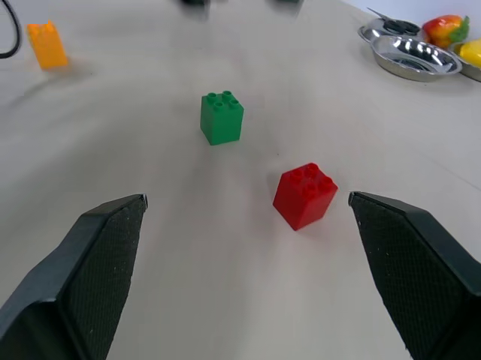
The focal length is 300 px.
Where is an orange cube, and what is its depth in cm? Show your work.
Location: (43, 37)
Edges: (33, 49), (60, 40)
Size in the image = sqrt((60 - 33)**2 + (49 - 40)**2) = 28 px
True size ~ 3.0 cm
Distance from the camera = focal length * true size / size in the image = 300 * 3.0 / 28 = 32.1 cm
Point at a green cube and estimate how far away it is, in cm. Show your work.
Location: (221, 110)
Edges: (222, 93), (222, 142)
Size in the image = 142 - 93 = 49 px
True size ~ 4.7 cm
Distance from the camera = focal length * true size / size in the image = 300 * 4.7 / 49 = 28.8 cm
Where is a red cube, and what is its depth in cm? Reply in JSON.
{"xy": [306, 191], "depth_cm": 20.8}
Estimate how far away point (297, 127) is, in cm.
33.2
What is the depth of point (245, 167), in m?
0.281
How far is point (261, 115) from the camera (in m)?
0.340
